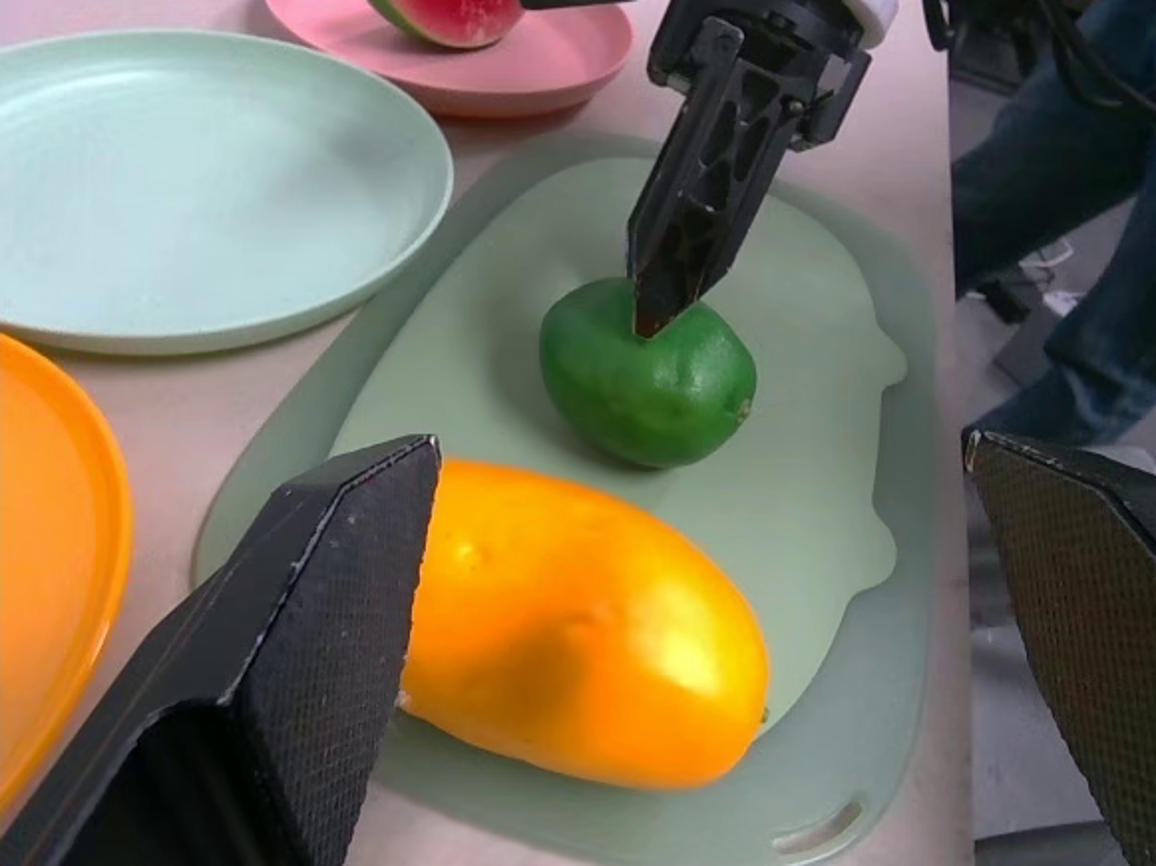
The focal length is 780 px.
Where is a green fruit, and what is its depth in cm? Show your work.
Location: (661, 399)
Endpoints: (540, 342), (749, 408)
Span in the image = sqrt((749 - 540)^2 + (408 - 342)^2) = 219 px
True span: about 5.9 cm
Depth = focal length * true span / span in the image = 780 * 5.9 / 219 = 21.0 cm
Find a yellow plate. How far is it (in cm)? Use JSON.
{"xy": [64, 482], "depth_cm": 17.3}
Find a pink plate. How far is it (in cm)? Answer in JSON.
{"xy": [560, 54], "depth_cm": 38.5}
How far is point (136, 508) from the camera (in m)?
0.18
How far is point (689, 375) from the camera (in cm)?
19.9
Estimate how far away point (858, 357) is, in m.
0.27
